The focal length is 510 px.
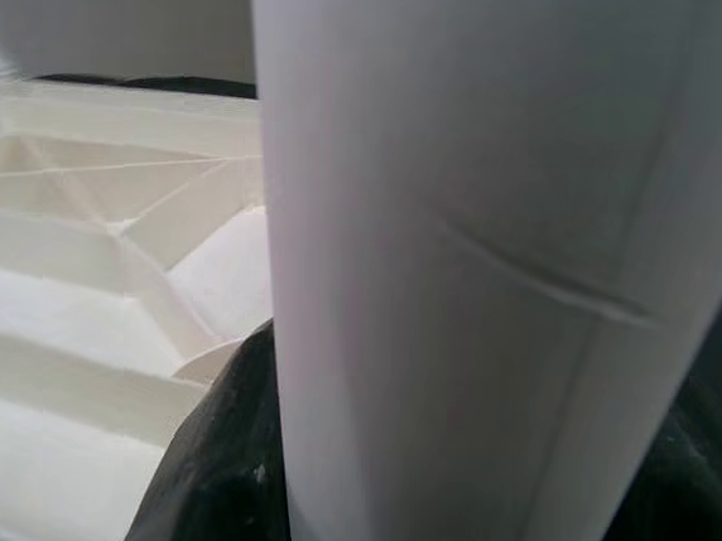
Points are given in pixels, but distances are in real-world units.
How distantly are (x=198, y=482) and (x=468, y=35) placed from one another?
52mm

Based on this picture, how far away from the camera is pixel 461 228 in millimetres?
49

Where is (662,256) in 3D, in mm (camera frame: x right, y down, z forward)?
(29, -1, 49)

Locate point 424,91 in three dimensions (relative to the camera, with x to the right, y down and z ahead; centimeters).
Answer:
(0.6, -1.6, 4.5)

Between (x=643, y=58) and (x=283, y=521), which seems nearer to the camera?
(x=643, y=58)

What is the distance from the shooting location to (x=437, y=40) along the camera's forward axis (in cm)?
4.3

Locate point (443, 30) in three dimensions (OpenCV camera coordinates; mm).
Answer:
(7, -20, 43)

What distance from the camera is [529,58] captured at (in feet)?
0.14

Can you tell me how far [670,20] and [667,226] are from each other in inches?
0.71

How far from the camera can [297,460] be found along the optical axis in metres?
0.06

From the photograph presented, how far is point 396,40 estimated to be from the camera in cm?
4.4

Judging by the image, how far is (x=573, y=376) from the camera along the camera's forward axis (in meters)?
0.05

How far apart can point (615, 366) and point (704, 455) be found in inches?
0.70

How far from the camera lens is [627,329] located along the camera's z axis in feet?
0.17

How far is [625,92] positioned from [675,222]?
0.01m

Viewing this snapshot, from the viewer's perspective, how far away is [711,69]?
4.0cm

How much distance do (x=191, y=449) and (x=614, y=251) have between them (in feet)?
0.17

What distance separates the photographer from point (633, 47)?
40mm

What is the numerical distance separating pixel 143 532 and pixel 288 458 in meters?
0.02
